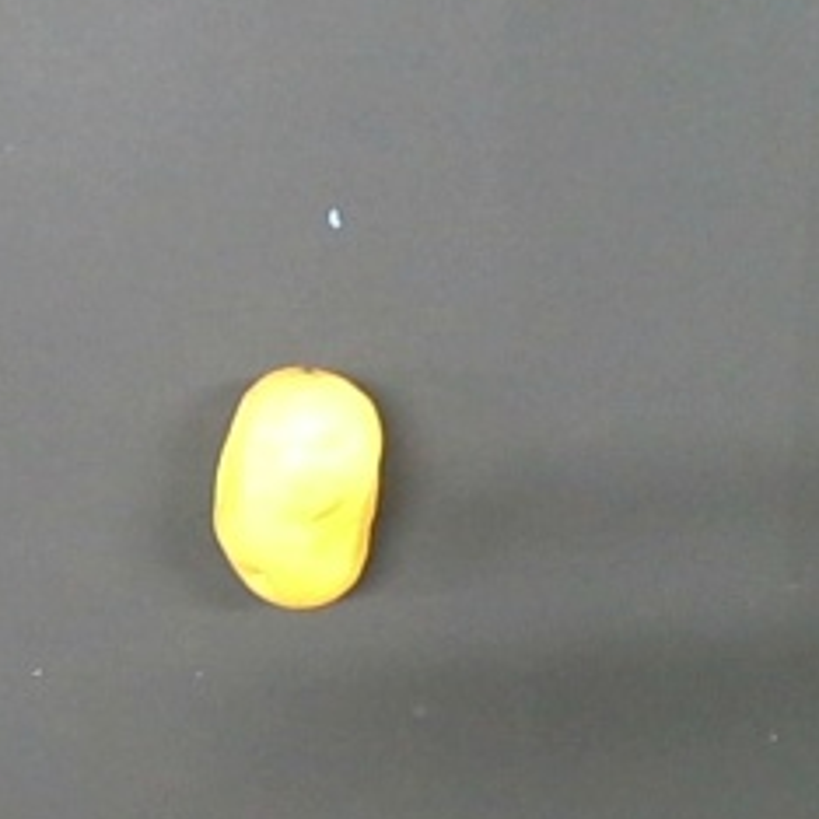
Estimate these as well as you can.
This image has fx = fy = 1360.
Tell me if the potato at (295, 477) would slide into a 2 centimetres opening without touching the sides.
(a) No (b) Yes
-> a
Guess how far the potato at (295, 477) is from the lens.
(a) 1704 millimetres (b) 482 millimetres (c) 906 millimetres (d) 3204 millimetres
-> b
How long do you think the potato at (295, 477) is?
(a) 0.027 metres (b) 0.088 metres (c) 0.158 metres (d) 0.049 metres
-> b
